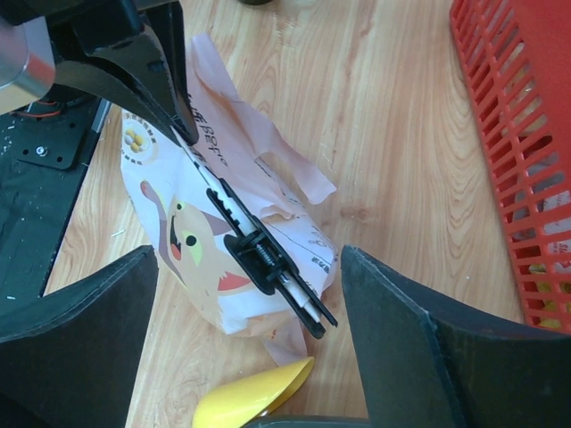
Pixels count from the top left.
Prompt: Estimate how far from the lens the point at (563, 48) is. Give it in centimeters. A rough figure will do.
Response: 27 centimeters.

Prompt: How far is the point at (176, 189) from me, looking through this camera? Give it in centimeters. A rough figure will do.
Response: 26 centimeters.

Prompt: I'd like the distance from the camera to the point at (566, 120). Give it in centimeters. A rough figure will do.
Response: 27 centimeters.

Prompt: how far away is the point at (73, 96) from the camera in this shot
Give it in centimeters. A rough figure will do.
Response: 39 centimeters.

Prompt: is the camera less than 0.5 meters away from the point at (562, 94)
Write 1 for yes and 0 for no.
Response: 1

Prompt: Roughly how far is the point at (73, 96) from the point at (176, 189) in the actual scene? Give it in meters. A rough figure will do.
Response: 0.23 meters.

